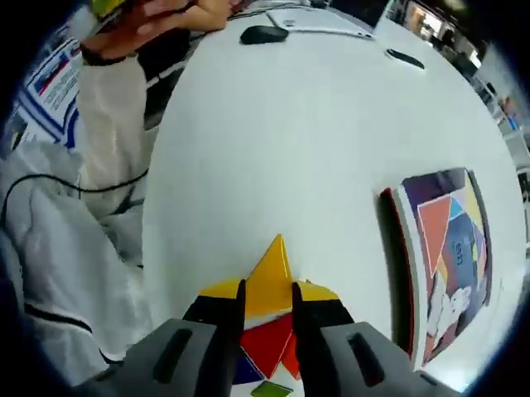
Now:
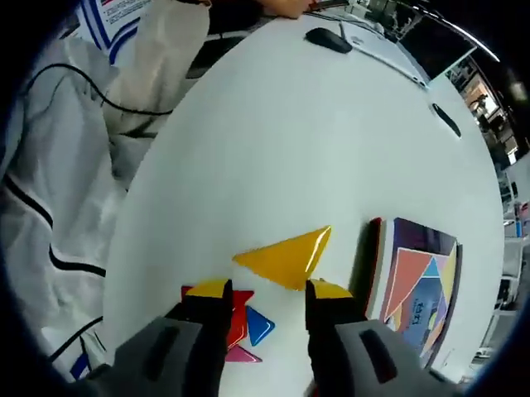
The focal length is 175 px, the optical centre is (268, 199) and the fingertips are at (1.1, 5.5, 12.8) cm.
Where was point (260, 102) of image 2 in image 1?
[226, 128]
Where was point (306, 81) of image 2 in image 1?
[261, 85]
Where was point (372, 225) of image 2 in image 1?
[383, 197]
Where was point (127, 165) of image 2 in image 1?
[129, 241]
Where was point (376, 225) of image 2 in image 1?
[387, 196]
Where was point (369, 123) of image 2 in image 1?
[337, 97]
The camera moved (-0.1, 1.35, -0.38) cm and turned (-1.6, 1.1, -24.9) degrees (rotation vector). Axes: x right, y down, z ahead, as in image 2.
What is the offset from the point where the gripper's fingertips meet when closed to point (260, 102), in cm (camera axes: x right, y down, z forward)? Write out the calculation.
In image 1: (226, 128)
Lens distortion: too large to triangulate
Estimated depth ≈ 17.3 cm
Right of the camera ≈ -0.8 cm
Down from the camera ≈ -10.8 cm
From the fingertips = (right, down, depth) - fingertips = (-0.8, -10.8, 17.3) - (1.1, 5.5, 12.8) = (-1.9, -16.3, 4.5) cm
Would the fingertips close on that exact spot? no
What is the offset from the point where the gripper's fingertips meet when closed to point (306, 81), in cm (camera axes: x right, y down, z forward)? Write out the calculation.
In image 1: (261, 85)
Lens distortion: too large to triangulate
Estimated depth ≈ 18.9 cm
Right of the camera ≈ 5.1 cm
Down from the camera ≈ -15.7 cm
From the fingertips = (right, down, depth) - fingertips = (5.1, -15.7, 18.9) - (1.1, 5.5, 12.8) = (4.0, -21.2, 6.1) cm
Would the fingertips close on that exact spot? no
